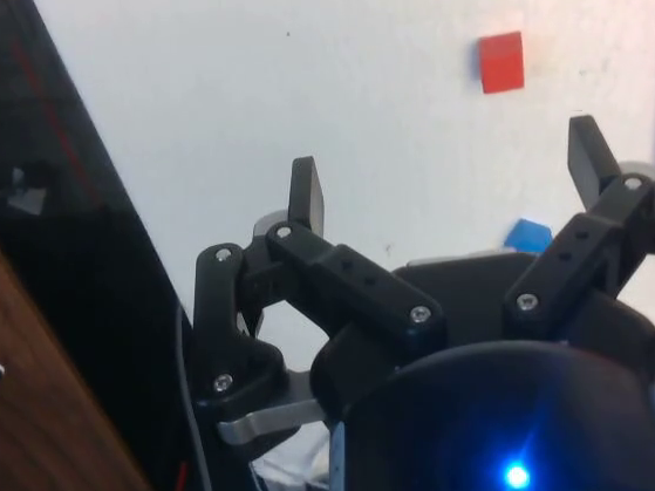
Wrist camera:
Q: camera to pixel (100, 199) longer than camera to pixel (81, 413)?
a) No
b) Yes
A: b
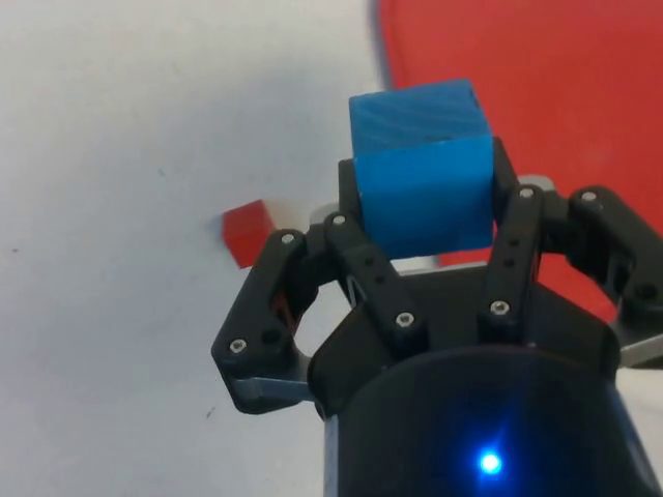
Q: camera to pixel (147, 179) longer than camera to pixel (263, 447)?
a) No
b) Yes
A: a
